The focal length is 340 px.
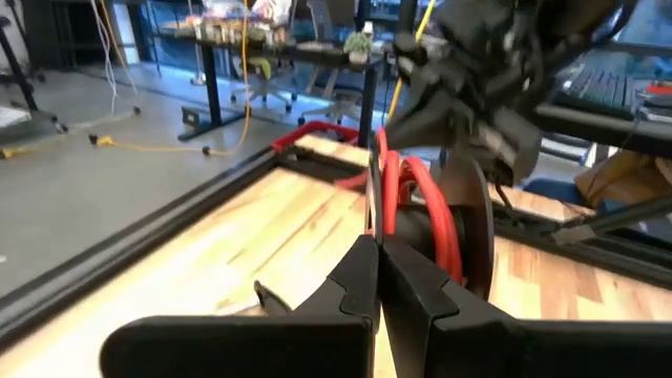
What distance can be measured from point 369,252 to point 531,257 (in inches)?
20.44

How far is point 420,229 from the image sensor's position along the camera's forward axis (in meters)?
0.122

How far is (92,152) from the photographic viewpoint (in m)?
2.507

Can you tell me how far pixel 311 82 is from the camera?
3.007 metres

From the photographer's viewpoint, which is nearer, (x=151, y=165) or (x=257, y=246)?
(x=257, y=246)

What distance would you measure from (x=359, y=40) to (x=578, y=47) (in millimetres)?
1708

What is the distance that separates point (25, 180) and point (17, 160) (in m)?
0.348

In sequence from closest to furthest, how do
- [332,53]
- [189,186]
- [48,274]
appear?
[48,274], [332,53], [189,186]

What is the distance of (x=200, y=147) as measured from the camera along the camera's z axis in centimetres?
268.9

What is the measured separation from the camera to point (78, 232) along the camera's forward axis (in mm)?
1742

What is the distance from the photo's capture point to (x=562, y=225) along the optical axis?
1.674ft

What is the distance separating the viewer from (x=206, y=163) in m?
2.473

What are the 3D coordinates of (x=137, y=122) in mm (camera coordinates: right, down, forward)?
(-1827, -634, 3052)

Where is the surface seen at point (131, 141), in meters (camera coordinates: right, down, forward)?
(-1.674, -0.413, 2.725)

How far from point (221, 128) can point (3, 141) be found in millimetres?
1536

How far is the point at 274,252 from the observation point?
0.487 metres

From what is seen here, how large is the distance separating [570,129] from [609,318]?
20.04 inches

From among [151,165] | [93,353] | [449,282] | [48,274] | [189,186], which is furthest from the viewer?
[151,165]

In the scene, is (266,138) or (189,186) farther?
(266,138)

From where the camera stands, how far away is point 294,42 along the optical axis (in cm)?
213.5

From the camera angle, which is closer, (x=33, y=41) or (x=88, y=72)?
(x=33, y=41)

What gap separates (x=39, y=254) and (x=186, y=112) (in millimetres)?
1794

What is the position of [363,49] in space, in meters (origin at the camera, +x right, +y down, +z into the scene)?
(0.135, -0.779, 1.853)
